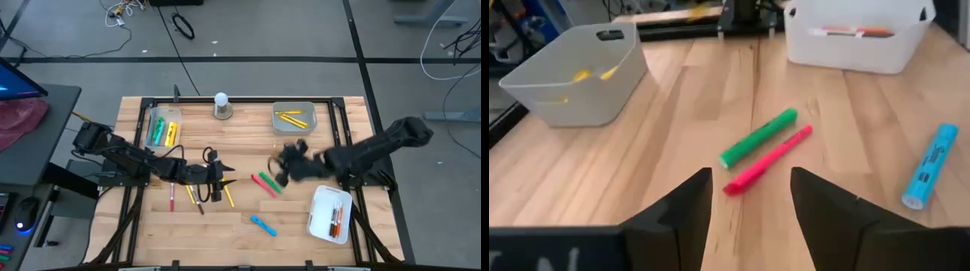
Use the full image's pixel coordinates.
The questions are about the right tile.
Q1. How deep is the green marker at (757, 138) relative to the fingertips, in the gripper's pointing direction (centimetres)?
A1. Approximately 17.7 cm

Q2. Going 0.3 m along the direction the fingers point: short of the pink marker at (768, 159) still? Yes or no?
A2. No

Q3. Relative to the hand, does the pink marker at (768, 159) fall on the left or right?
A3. Right

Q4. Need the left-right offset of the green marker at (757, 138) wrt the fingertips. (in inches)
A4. Right: 0.8 in

